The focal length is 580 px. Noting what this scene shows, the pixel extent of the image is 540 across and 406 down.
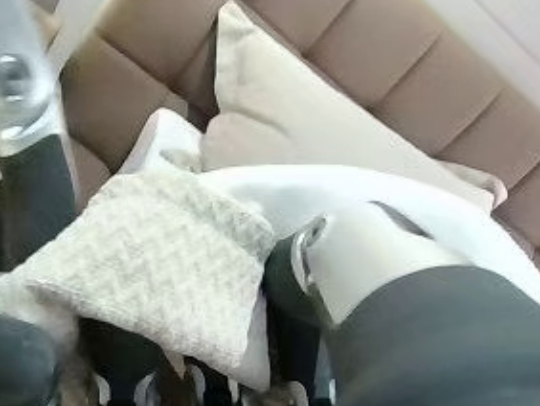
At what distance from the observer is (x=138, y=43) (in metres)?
1.101

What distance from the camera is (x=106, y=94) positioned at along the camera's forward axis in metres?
1.093

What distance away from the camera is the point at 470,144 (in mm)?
1313

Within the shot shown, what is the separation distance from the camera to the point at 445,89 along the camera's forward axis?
49.85 inches

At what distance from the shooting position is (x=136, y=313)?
0.268 feet

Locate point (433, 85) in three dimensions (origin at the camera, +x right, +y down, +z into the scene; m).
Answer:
(0.314, -0.222, 1.258)

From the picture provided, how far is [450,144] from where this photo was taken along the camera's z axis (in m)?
1.305

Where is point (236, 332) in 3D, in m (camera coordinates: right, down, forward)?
(-0.005, 0.021, 0.090)

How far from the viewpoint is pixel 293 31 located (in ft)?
3.834

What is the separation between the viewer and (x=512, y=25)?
4.530 feet

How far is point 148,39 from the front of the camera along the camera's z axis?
110.3 centimetres

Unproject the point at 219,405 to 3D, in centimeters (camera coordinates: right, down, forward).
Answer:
(-0.8, 3.5, 9.6)
